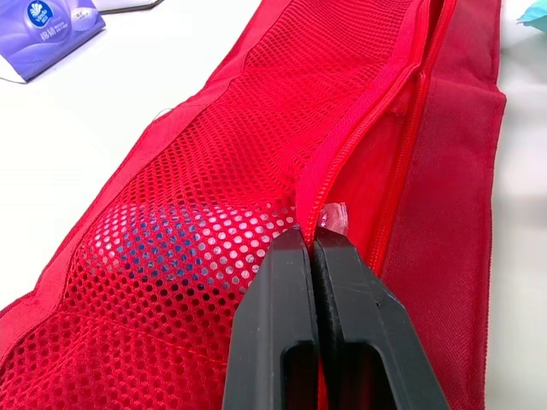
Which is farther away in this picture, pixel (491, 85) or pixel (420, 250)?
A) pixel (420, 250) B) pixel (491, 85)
B)
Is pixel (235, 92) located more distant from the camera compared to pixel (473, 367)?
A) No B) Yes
B)
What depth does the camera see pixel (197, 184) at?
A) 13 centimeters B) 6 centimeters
A)
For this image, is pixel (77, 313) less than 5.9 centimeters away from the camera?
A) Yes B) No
B)
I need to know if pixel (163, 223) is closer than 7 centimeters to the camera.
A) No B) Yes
A)
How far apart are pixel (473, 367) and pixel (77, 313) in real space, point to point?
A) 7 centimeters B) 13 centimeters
B)
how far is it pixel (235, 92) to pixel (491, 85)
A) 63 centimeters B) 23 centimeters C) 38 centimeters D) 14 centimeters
D)
